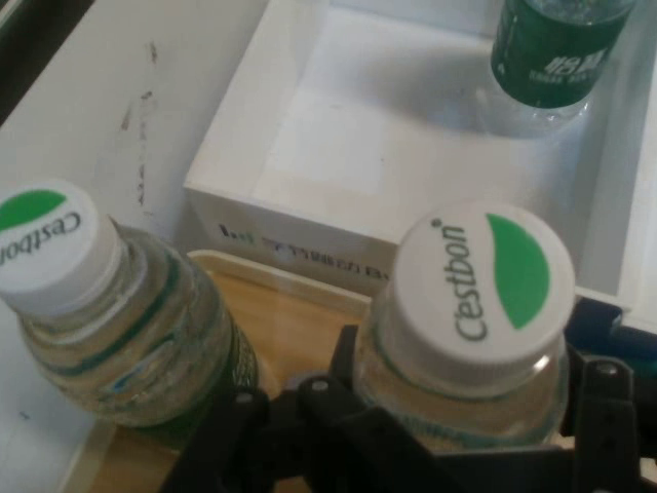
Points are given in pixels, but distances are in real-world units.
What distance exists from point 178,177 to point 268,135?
61 millimetres

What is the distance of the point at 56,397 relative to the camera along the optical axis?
0.323m

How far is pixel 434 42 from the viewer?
0.404m

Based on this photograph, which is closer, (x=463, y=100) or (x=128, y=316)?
(x=128, y=316)

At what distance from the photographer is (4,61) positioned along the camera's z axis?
0.438m

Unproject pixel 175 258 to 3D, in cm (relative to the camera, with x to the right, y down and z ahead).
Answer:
(-4.8, 0.4, 19.2)

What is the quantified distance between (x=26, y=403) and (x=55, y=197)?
0.215 m

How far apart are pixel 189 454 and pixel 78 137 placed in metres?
0.323

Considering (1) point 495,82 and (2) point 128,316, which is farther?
(1) point 495,82

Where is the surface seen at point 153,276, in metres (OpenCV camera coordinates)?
(-0.050, 0.009, 0.176)

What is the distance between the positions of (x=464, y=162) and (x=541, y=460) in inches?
10.86

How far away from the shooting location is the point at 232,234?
0.316 metres

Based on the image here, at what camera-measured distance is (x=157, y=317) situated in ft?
0.586

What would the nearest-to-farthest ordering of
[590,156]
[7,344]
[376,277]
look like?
1. [376,277]
2. [7,344]
3. [590,156]

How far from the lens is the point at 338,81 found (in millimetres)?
395

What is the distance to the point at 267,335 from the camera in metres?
0.329

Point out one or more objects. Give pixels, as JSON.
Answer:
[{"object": "white cap", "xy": [482, 282]}]

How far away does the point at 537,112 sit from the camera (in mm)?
349
